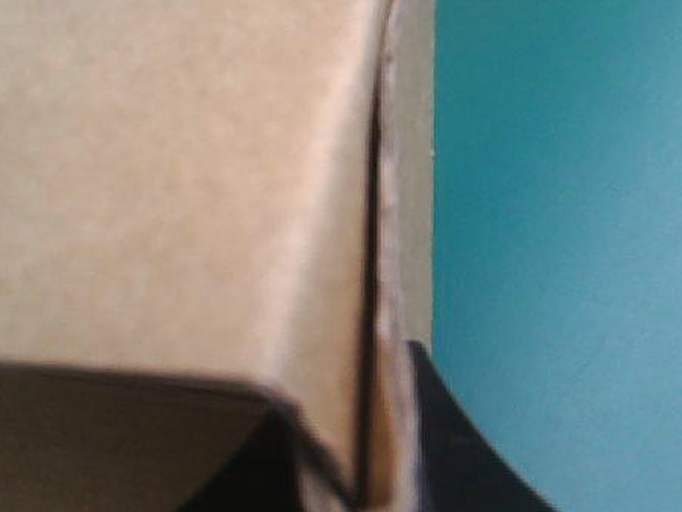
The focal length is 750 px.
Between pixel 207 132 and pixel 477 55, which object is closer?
pixel 207 132

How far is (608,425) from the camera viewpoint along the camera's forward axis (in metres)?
0.236

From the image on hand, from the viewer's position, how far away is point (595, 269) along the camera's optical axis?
0.861ft

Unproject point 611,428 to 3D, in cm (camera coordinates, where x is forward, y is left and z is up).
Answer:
(23.6, -8.4, -5.3)

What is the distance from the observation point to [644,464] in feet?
0.752

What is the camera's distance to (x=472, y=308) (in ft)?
0.859

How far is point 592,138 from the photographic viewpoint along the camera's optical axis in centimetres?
29.0

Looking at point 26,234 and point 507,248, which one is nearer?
point 26,234

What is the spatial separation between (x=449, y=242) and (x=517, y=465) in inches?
3.25

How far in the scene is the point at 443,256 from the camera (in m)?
0.274

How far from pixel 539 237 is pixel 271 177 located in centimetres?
20.3

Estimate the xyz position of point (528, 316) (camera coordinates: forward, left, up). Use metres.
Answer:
(0.258, -0.064, -0.021)

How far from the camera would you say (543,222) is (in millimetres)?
275

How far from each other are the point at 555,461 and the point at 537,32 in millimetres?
184

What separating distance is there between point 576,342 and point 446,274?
0.163ft

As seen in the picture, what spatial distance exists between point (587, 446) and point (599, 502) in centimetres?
1.6

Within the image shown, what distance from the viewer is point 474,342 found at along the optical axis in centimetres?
25.6

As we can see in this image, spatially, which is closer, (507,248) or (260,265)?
(260,265)

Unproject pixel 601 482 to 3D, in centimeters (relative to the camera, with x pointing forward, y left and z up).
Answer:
(22.9, -7.8, -6.7)

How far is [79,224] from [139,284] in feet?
0.037

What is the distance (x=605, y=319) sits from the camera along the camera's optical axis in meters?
0.253
